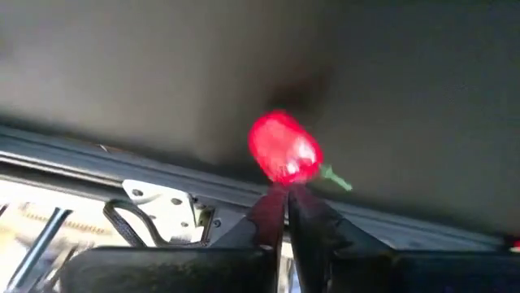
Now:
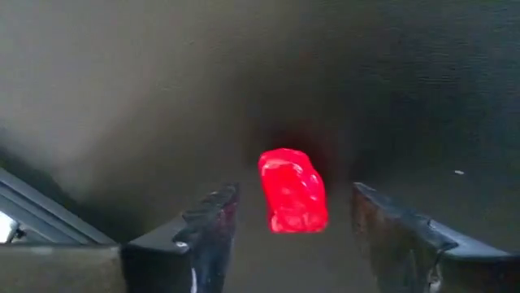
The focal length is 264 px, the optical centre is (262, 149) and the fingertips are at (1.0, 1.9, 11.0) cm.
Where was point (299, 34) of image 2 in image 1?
out of view
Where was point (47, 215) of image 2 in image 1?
[199, 182]
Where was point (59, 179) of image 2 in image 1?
[196, 155]
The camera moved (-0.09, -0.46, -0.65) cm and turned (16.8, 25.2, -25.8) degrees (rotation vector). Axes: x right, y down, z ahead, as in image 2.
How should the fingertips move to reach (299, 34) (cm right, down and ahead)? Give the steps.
In image 1: out of view, so can't triangulate
Estimated depth ~ 9.3 cm
Right of the camera = (x - centre x) * depth / focal length = (299 - 262) * 9.3 / 264 = 1.3 cm
Down from the camera = (y - centre y) * depth / focal length = (34 - 149) * 9.3 / 264 = -4.1 cm
From the fingertips = (right, down, depth) - fingertips = (1.3, -4.1, 9.3) - (1.0, 1.9, 11.0) = (0.3, -6.0, -1.7) cm
Would closing now pinch that exact spot? no
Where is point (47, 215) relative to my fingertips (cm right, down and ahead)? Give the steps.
In image 1: (199, 182)
Lens distortion: too large to triangulate
Estimated depth ~ 16.3 cm
Right of the camera ~ -13.5 cm
Down from the camera ~ 4.1 cm
From the fingertips = (right, down, depth) - fingertips = (-13.5, 4.1, 16.3) - (1.0, 1.9, 11.0) = (-14.5, 2.2, 5.3) cm
Would closing now pinch that exact spot? no
